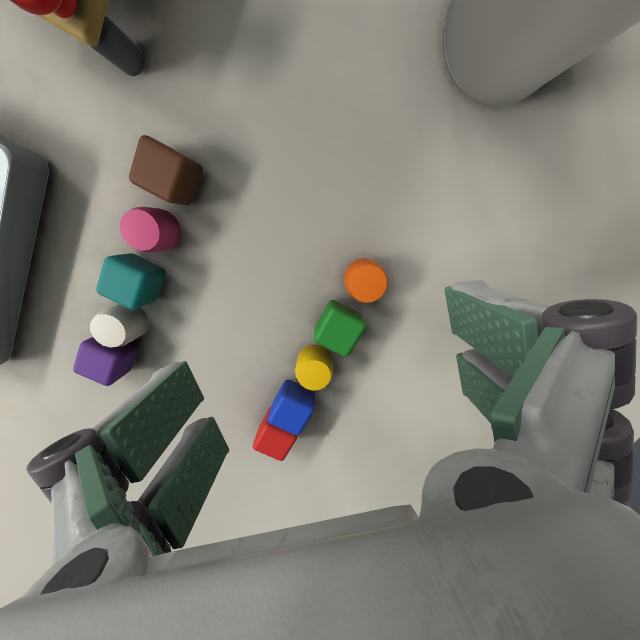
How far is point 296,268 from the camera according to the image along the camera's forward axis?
0.718 ft

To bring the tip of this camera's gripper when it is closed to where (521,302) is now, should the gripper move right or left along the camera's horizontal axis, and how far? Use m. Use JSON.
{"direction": "right", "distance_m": 0.053}

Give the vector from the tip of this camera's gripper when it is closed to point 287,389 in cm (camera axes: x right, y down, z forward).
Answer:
(-2.9, 3.1, 10.4)

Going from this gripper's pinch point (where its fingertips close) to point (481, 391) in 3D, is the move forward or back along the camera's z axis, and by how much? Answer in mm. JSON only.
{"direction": "back", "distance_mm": 20}

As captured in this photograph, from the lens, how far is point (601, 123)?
186 mm

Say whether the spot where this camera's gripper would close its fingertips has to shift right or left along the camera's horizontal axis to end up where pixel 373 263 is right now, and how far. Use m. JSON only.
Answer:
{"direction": "right", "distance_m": 0.034}

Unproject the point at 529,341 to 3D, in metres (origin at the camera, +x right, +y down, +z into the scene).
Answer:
(0.052, 0.005, 0.071)

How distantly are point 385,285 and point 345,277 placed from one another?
1.17 inches

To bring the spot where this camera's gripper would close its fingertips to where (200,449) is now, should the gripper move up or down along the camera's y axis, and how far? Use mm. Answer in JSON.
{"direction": "down", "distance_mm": 28}

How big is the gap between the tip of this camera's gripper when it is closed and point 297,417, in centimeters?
11.3

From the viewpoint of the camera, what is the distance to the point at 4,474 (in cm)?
28.7

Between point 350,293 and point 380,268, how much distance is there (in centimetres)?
2.6

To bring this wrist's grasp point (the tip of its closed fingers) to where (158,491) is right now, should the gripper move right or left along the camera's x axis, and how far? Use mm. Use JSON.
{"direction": "left", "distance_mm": 57}

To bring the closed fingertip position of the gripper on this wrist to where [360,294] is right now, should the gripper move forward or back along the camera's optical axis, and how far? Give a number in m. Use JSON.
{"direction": "forward", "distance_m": 0.070}

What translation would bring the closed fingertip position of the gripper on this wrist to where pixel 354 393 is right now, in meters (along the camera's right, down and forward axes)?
(0.028, 0.040, 0.125)

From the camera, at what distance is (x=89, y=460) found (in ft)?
0.229

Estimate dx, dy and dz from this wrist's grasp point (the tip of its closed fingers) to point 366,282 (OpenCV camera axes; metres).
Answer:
(0.029, -0.051, 0.067)

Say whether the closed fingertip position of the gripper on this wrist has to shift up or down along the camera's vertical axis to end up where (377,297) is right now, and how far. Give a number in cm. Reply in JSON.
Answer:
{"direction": "up", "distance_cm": 4.1}

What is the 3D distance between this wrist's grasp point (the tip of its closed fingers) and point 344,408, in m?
0.142

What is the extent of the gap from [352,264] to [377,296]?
0.030 meters
